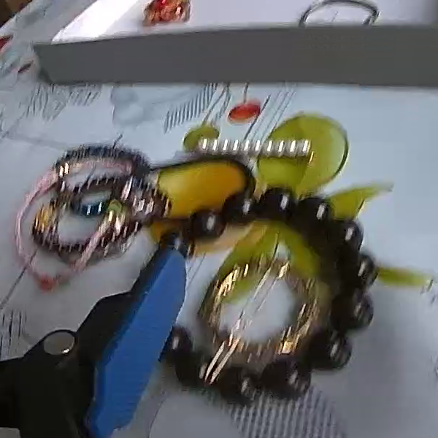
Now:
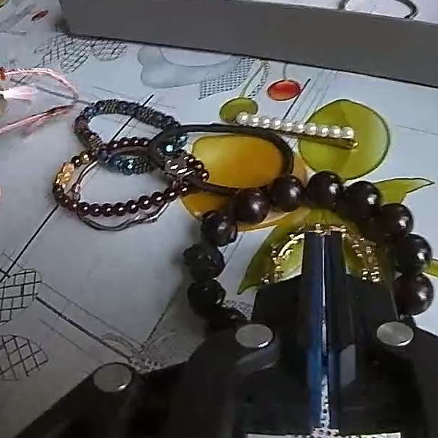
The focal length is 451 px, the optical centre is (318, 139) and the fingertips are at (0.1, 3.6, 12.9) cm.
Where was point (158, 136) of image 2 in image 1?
[124, 175]
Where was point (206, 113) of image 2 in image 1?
[171, 144]
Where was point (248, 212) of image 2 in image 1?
[203, 231]
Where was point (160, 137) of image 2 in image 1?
[126, 176]
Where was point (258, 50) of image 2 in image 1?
[220, 75]
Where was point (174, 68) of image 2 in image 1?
[141, 105]
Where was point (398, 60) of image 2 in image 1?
[354, 66]
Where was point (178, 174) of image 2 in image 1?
[143, 207]
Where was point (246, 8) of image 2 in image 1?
[206, 36]
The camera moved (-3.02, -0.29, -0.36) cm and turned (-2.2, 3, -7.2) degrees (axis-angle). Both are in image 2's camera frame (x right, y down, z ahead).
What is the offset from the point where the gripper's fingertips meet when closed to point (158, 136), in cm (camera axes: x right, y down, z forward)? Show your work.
In image 1: (124, 175)
Lens distortion: too large to triangulate
Estimated depth ≈ 20.2 cm
Right of the camera ≈ -7.5 cm
Down from the camera ≈ -0.1 cm
From the fingertips = (right, down, depth) - fingertips = (-7.5, -0.1, 20.2) - (0.1, 3.6, 12.9) = (-7.6, -3.7, 7.3) cm
Between the fingers? no
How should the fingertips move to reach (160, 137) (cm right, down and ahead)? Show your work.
In image 1: (126, 176)
Lens distortion: too large to triangulate
Estimated depth ≈ 20.1 cm
Right of the camera ≈ -7.4 cm
Down from the camera ≈ -0.1 cm
From the fingertips = (right, down, depth) - fingertips = (-7.4, -0.1, 20.1) - (0.1, 3.6, 12.9) = (-7.5, -3.7, 7.2) cm
Between the fingers? no
